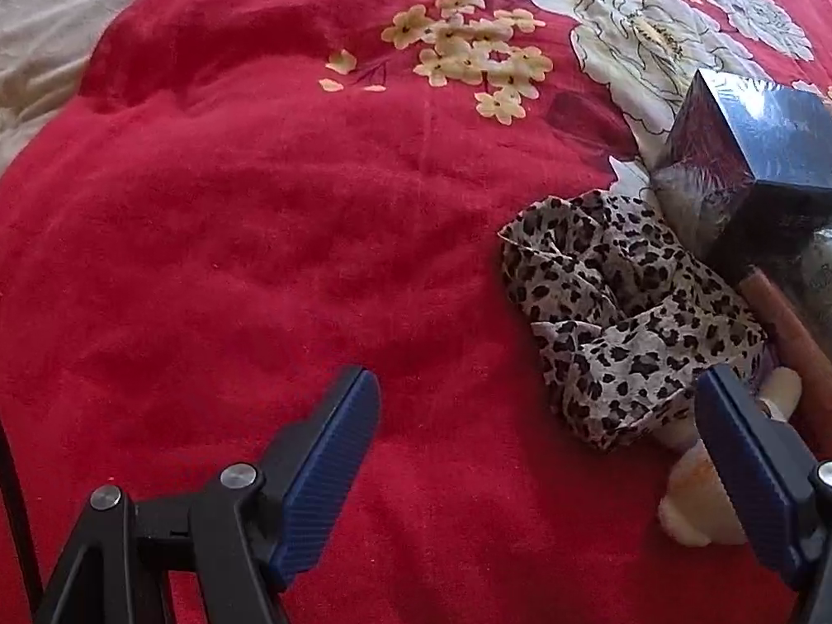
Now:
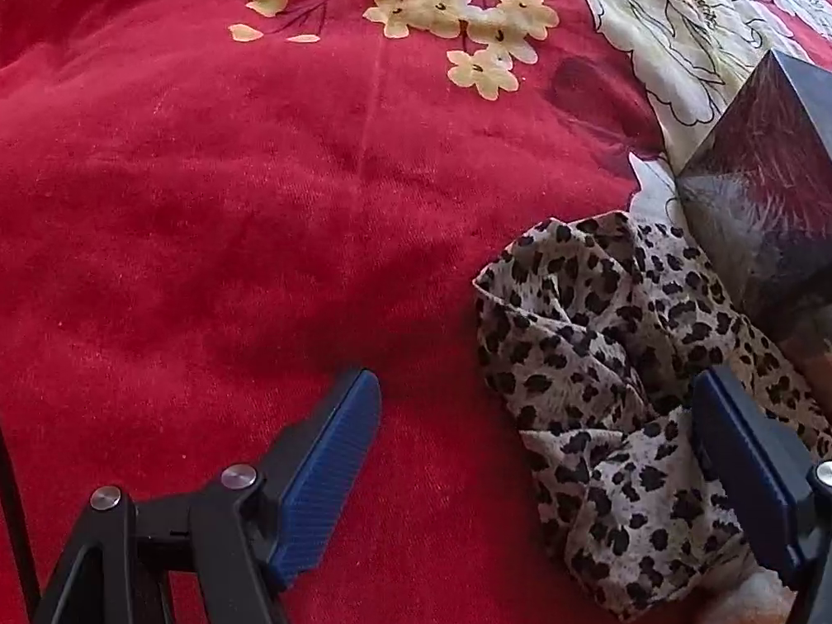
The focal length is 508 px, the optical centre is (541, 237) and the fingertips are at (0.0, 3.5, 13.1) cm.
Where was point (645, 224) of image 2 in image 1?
[614, 195]
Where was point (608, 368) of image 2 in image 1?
[587, 282]
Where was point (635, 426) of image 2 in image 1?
[610, 323]
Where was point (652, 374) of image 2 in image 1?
[622, 291]
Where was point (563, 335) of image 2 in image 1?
[556, 261]
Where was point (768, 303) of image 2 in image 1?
[712, 246]
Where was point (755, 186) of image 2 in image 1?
[695, 167]
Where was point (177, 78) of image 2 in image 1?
[290, 114]
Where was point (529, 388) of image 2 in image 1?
[535, 294]
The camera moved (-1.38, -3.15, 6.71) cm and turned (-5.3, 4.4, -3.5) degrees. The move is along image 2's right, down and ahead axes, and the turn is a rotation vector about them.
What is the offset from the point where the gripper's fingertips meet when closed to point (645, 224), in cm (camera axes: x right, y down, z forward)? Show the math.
Match in image 1: (614, 195)
Lens distortion: small
Corrected for the turn = (614, 195) rotated by (5.3, -4.4, 3.5) degrees = (579, 151)
Shift in y = 151 - 224 = -73 px
Pixels from centre = 151 - 237 = -86 px
Depth = (focal length * move down - pixels from centre * move ahead) / shift = (508 * (-3.15) - (-86) * 6.71) / (-73) = (-1600.2 - (-577.06)) / (-73) = -1023.14 / (-73) = 14.0 cm
Right of the camera = (x - centre x) * depth / focal length = (645 - 541) * 14.0 / 508 = 2.9 cm
Down from the camera = (y - centre y) * depth / focal length = (224 - 237) * 14.0 / 508 = -0.4 cm
From the fingertips = (right, down, depth) - fingertips = (2.9, -0.4, 14.0) - (0.0, 3.5, 13.1) = (2.9, -3.9, 0.9) cm
Between the fingers? no
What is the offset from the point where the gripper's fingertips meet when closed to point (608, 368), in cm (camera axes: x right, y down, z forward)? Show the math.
Match in image 1: (587, 282)
Lens distortion: small
Corrected for the turn = (587, 282) rotated by (5.3, -4.4, 3.5) degrees = (546, 236)
Shift in y = 236 - 368 = -132 px
Pixels from centre = 236 - 237 = -1 px
Depth = (focal length * move down - pixels from centre * move ahead) / shift = (508 * (-3.15) - (-1) * 6.71) / (-132) = (-1600.2 - (-6.71)) / (-132) = -1593.49 / (-132) = 12.1 cm
Right of the camera = (x - centre x) * depth / focal length = (608 - 541) * 12.1 / 508 = 1.6 cm
Down from the camera = (y - centre y) * depth / focal length = (368 - 237) * 12.1 / 508 = 3.1 cm
From the fingertips = (right, down, depth) - fingertips = (1.6, 3.1, 12.1) - (0.0, 3.5, 13.1) = (1.6, -0.4, -1.0) cm
Between the fingers? yes
